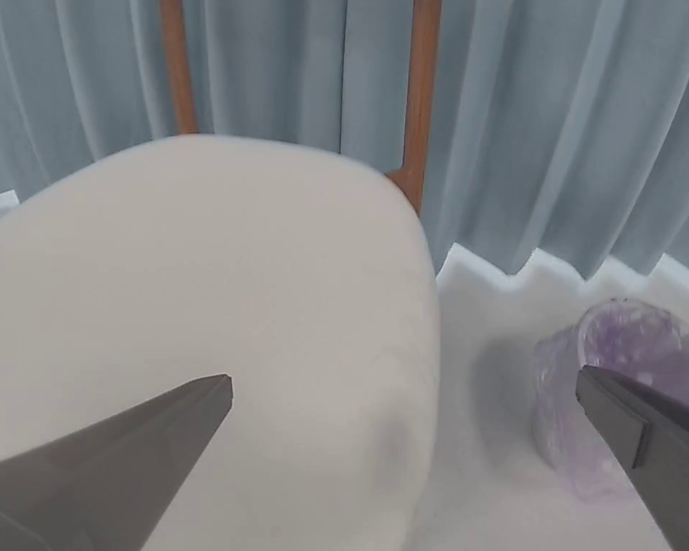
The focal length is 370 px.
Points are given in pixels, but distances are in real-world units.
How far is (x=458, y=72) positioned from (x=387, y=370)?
464 mm

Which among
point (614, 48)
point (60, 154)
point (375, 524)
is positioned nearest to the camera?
point (375, 524)

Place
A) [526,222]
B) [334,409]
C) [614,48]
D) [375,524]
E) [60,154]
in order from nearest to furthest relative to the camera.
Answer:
[375,524]
[334,409]
[614,48]
[526,222]
[60,154]

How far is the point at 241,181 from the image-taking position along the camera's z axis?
343mm

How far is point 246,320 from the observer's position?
0.236 m

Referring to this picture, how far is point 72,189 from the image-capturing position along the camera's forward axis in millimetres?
312

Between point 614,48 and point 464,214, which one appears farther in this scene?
point 464,214

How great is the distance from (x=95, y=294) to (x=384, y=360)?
0.656ft

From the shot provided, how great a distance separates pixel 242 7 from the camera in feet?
1.490

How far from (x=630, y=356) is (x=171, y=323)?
1.988 feet

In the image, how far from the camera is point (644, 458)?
0.064 metres

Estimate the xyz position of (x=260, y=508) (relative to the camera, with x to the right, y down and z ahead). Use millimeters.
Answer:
(-40, 107, 164)

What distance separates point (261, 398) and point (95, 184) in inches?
10.65

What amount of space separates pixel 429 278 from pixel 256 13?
1.547 ft

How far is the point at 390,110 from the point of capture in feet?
1.940

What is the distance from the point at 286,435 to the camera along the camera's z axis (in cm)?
18.8

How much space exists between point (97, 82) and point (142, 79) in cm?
14.4

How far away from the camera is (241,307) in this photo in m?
0.243

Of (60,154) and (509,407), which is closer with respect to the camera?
(509,407)

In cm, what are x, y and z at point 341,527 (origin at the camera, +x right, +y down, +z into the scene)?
(-0.4, 11.4, 15.9)

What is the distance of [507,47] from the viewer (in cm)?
51.1

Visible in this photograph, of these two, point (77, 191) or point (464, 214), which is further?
point (464, 214)

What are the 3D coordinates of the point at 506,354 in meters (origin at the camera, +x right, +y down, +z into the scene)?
(0.310, 0.165, 0.699)
